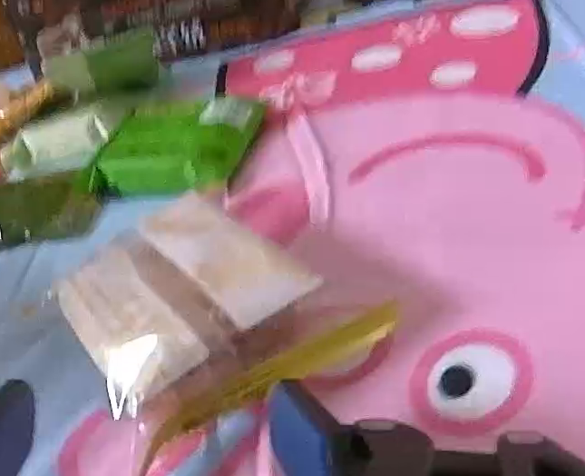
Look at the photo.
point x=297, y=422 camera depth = 109mm
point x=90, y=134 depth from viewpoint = 344mm
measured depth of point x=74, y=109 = 355mm
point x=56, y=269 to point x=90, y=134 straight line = 101mm
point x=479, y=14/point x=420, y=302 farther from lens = point x=479, y=14
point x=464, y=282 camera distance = 203mm
